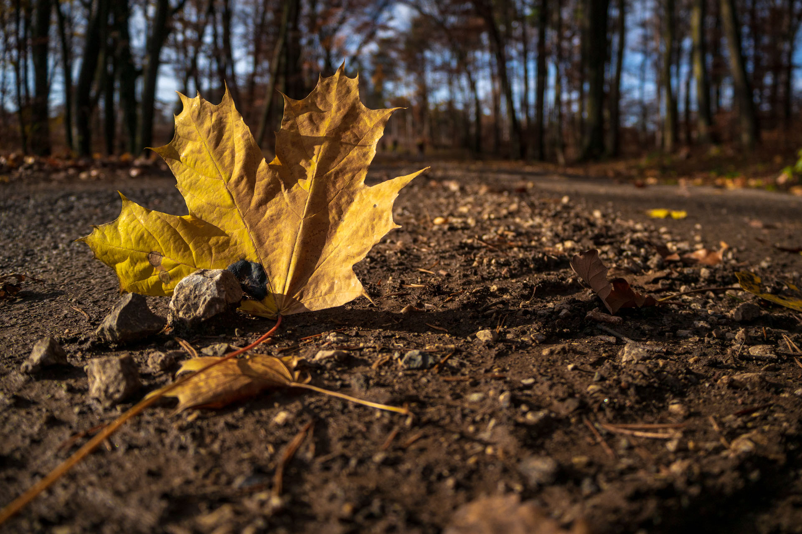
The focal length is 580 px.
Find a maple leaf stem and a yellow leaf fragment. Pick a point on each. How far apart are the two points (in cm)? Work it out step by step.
Maple leaf stem: at (353, 399), depth ≈ 18.1 cm
Yellow leaf fragment: at (263, 202), depth ≈ 23.3 cm
Gap in the image plane ≈ 7.9 cm
Depth gap = 23.3 - 18.1 = 5.2 cm
Straight-line distance = √(gap in the image plane² + depth gap²) = √(7.9² + 5.2²) = 9.5 cm
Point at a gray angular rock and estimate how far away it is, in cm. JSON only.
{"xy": [204, 296], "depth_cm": 22.3}
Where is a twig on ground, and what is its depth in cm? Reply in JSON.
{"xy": [287, 459], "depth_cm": 15.7}
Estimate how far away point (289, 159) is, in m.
0.230
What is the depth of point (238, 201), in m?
0.231
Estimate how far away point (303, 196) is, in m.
0.232
